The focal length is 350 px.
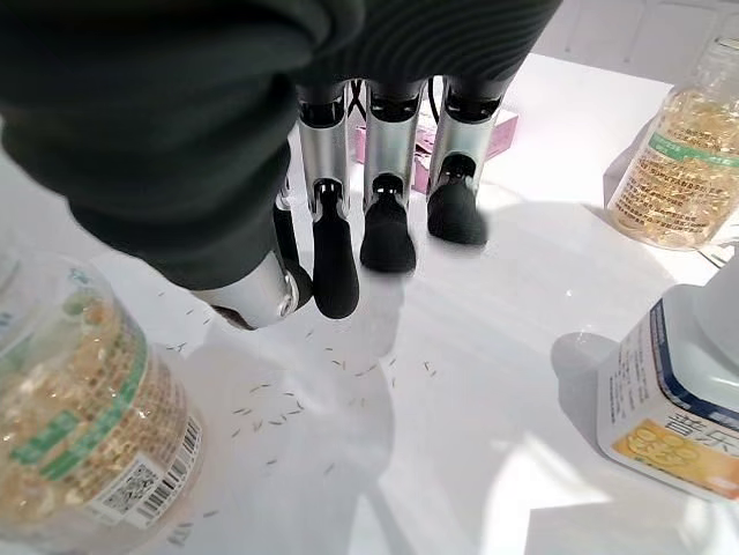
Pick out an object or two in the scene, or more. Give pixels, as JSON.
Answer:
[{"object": "white container", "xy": [680, 394]}, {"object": "small bottle", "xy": [81, 429]}]

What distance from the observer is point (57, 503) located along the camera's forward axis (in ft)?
0.269

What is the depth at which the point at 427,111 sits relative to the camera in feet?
0.788

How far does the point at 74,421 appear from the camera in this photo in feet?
0.267

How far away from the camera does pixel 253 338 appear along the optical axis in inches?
5.93
